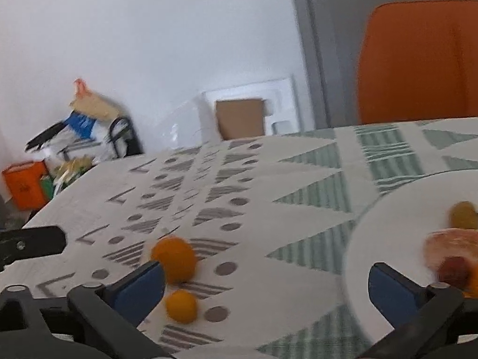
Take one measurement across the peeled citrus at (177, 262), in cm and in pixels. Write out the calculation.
Actual size ≈ 4.0 cm
Edges: (161, 238), (189, 279)
Size in pixels = √((189 - 161)² + (279 - 238)²) = 50 px
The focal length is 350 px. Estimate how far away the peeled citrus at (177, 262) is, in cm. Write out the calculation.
Depth = focal length · actual size / size in pixels = 350 · 4.0 / 50 = 28.0 cm
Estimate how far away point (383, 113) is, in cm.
61.8
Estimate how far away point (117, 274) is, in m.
0.297
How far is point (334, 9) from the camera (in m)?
1.435
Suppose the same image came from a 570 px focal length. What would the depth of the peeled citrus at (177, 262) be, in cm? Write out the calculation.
Depth = focal length · actual size / size in pixels = 570 · 4.0 / 50 = 45.6 cm
